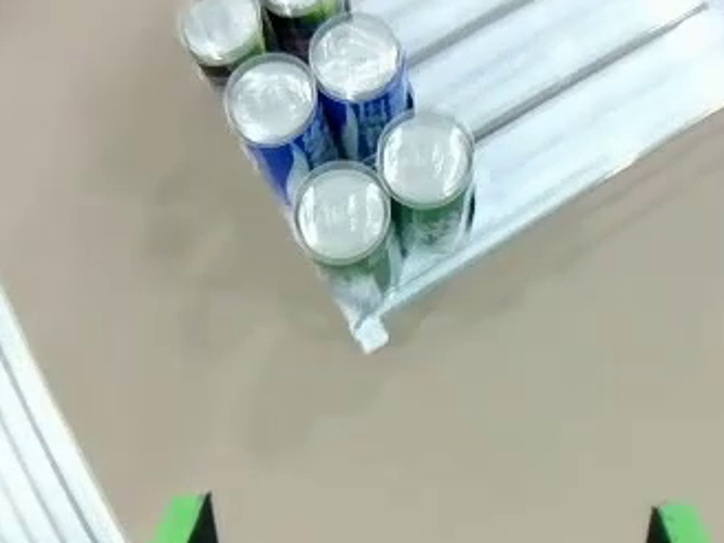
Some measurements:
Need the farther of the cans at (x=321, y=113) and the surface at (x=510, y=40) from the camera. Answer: The surface at (x=510, y=40).
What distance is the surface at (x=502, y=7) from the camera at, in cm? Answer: 57 centimetres.
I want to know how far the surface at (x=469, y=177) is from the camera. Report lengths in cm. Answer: 41 centimetres.
